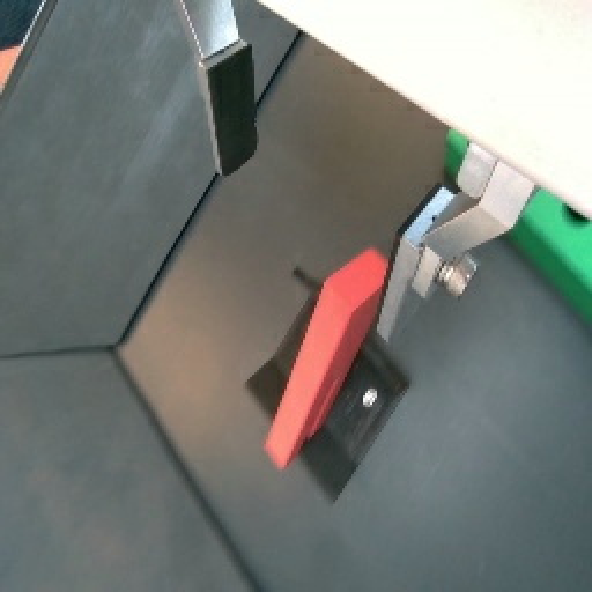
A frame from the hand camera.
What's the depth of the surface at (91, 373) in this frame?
The surface at (91, 373) appears at a camera distance of 17.7 in.
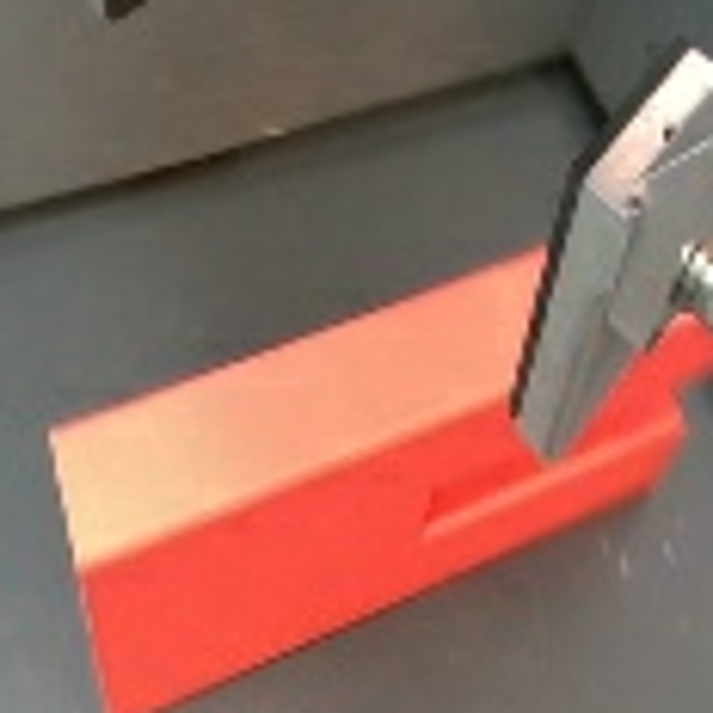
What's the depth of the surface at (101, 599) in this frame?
The surface at (101, 599) appears at a camera distance of 7.1 in.
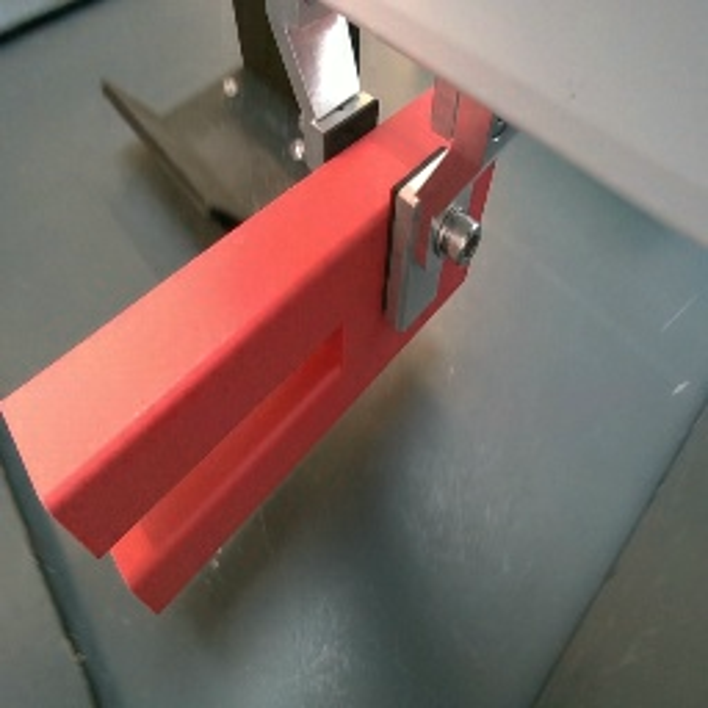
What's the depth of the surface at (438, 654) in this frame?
The surface at (438, 654) appears at a camera distance of 6.2 in.
